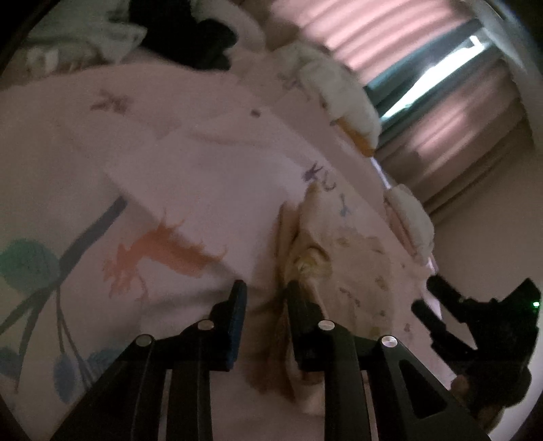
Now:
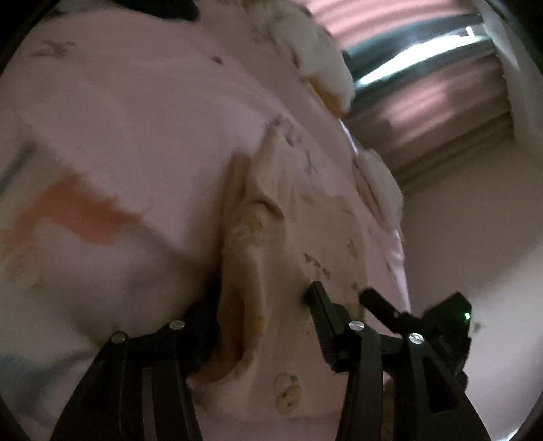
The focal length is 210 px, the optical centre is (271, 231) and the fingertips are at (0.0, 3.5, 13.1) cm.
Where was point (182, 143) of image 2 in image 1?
[243, 198]
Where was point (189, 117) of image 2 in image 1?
[245, 175]
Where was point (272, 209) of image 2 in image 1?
[322, 252]
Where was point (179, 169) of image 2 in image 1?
[243, 220]
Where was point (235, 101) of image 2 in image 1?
[277, 156]
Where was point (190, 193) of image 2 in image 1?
[253, 240]
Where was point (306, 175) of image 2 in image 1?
[342, 219]
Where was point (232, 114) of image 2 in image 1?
[277, 168]
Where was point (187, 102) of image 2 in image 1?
[241, 161]
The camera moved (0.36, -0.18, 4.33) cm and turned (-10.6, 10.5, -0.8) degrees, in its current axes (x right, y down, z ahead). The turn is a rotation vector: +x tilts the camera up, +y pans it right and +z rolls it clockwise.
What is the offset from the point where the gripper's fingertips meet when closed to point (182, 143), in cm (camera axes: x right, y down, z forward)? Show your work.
Match in image 1: (243, 198)
Lens distortion: too large to triangulate
Depth by eye ≈ 12.2 cm
Right of the camera ≈ -5.9 cm
Down from the camera ≈ -5.8 cm
Offset = (right, down, depth) - fingertips = (-5.9, -5.8, 12.2) - (0.0, 3.5, 13.1) = (-5.9, -9.3, -0.9) cm
Between the fingers? no
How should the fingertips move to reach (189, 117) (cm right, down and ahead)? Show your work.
Match in image 1: (245, 175)
Lens distortion: too large to triangulate
Depth by eye ≈ 13.8 cm
Right of the camera ≈ -6.4 cm
Down from the camera ≈ -8.9 cm
Offset = (right, down, depth) - fingertips = (-6.4, -8.9, 13.8) - (0.0, 3.5, 13.1) = (-6.4, -12.4, 0.7) cm
Between the fingers? no
